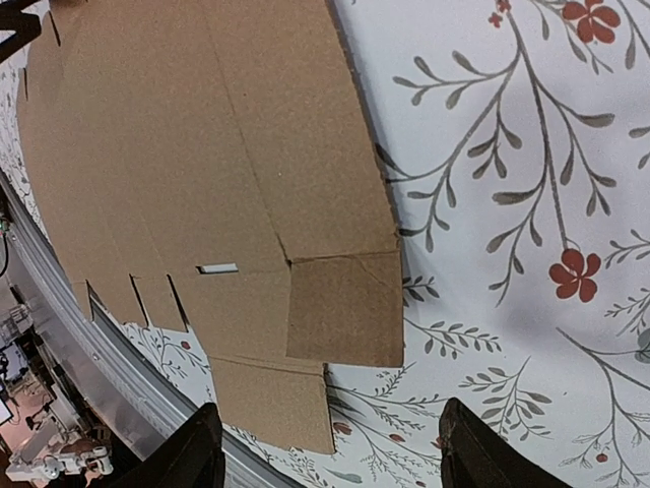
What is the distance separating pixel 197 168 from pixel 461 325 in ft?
0.405

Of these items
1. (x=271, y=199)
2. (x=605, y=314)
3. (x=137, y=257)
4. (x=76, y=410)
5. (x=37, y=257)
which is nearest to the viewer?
(x=605, y=314)

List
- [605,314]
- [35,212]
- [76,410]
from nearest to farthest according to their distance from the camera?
[605,314] → [35,212] → [76,410]

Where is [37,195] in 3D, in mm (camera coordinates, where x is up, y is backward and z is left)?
(47, -263, 292)

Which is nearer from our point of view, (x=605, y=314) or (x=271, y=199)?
(x=605, y=314)

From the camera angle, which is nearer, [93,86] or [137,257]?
[93,86]

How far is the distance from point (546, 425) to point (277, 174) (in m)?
0.151

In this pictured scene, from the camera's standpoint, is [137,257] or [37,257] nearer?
[137,257]

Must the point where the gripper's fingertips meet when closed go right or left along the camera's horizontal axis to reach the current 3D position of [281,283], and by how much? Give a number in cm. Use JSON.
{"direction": "left", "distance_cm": 2.0}

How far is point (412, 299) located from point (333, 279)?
0.029 metres

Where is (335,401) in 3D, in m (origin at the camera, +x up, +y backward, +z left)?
(-0.080, -0.164, -0.004)

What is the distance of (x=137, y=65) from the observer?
0.136 m

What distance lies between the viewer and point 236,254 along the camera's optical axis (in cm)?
15.0

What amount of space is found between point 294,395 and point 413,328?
78mm

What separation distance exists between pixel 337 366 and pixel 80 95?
222mm

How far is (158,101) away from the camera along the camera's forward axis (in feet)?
0.450

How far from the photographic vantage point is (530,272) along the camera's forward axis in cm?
9.6

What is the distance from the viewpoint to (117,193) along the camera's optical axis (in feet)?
0.601

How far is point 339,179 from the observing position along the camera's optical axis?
11.2 cm

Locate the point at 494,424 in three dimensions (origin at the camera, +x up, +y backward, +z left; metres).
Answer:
(-0.079, -0.124, -0.073)

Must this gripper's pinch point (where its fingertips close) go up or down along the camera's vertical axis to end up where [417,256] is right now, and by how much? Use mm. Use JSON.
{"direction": "up", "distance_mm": 48}

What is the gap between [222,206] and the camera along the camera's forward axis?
14.2cm

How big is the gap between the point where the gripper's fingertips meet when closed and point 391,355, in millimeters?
30

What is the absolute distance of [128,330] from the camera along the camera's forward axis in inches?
10.39

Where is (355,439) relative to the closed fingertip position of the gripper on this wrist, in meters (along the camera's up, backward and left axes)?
(-0.057, -0.078, -0.015)

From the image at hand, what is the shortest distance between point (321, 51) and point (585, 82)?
78 mm

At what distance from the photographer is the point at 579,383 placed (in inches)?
3.90
